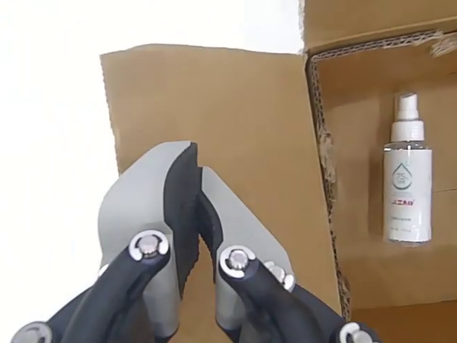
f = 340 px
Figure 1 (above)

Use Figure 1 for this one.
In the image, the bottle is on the right.
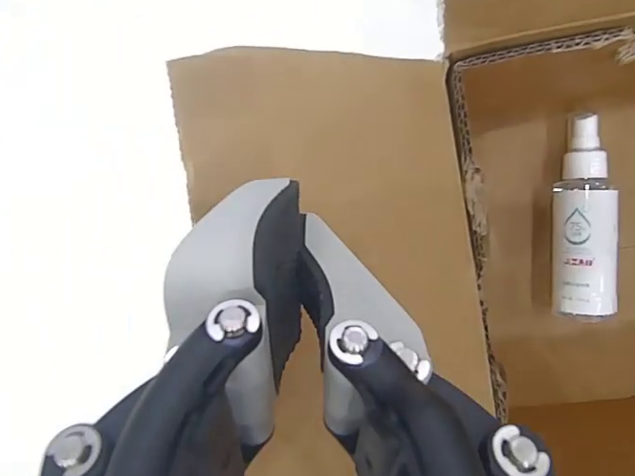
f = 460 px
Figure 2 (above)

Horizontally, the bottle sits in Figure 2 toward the right.
